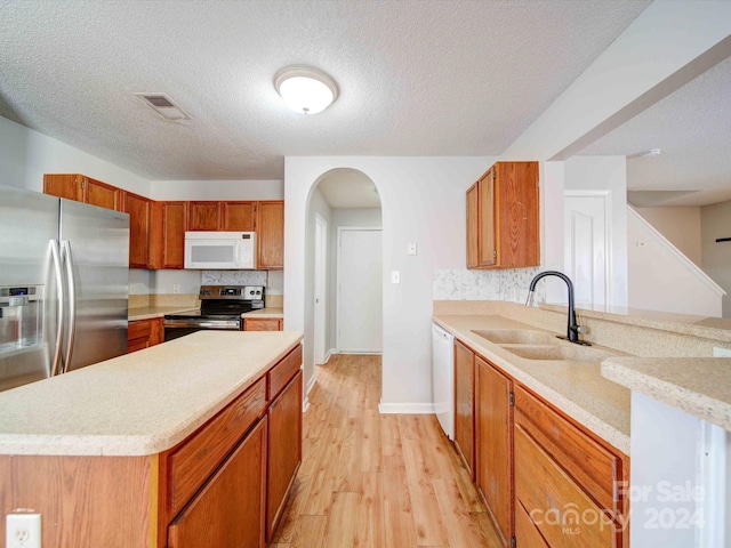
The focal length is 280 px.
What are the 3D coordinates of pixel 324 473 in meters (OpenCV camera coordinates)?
(-0.25, 1.25, 1.78)

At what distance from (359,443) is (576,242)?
256cm

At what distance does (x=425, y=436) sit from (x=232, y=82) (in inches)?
108

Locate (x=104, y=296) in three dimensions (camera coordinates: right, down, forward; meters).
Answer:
(-1.95, 0.17, 2.13)

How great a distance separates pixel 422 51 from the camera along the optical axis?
4.68 ft

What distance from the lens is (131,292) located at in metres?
3.18

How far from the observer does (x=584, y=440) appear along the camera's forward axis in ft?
2.41

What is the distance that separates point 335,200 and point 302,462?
317 cm

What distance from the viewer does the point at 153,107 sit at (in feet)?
6.28

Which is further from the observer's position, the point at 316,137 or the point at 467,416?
the point at 316,137

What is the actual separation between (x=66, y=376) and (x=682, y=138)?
404 centimetres

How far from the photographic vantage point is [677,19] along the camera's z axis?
3.52ft

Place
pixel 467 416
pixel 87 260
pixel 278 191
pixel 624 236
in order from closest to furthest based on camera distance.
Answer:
pixel 467 416, pixel 87 260, pixel 624 236, pixel 278 191

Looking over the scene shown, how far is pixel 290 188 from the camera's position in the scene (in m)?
2.67

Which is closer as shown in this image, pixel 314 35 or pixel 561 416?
pixel 561 416

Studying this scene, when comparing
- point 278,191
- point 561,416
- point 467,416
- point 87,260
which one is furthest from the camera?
point 278,191

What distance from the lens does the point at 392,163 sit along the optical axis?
2668 millimetres

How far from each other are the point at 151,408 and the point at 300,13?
61.7 inches

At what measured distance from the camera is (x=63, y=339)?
1.83 meters

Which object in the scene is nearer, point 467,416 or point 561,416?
point 561,416

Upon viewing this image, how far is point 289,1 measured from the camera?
3.88 feet

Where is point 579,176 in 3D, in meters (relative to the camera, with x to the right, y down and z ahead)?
(1.97, -0.90, 2.62)

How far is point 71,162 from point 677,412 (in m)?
3.96
